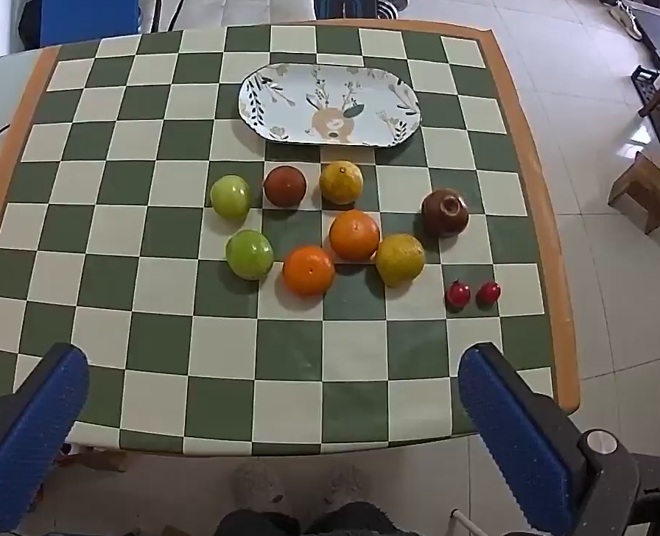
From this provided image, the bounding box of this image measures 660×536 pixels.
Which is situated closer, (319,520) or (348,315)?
(348,315)

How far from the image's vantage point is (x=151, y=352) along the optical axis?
1.720 ft

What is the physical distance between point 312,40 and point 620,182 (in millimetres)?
1460

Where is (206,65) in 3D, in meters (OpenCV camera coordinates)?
(-0.203, -0.340, 0.685)

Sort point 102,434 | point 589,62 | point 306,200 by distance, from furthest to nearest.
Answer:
point 589,62
point 306,200
point 102,434

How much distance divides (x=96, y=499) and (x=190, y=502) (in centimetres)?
27.4

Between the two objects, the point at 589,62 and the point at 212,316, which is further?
the point at 589,62

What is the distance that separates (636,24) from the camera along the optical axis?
80.21 inches

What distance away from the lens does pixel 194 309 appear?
0.549 m

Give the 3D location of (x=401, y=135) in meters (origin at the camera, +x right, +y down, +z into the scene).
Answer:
(0.110, -0.195, 0.654)

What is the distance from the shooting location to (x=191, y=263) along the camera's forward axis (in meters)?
0.568

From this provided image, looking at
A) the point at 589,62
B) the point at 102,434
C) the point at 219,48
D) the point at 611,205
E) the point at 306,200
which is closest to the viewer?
the point at 102,434

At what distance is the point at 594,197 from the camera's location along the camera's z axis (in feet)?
5.206

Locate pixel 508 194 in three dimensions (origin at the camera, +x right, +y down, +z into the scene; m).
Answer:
(0.279, -0.106, 0.656)

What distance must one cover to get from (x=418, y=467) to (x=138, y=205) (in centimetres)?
102.0

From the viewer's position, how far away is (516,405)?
93 millimetres

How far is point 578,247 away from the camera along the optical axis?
58.85 inches

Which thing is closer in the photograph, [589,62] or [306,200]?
[306,200]

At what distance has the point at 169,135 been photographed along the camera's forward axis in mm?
630

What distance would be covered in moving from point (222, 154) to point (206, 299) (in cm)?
21.7

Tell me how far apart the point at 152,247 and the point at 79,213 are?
0.428 feet

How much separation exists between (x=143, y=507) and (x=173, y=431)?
80.1cm

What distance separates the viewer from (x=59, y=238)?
0.557m
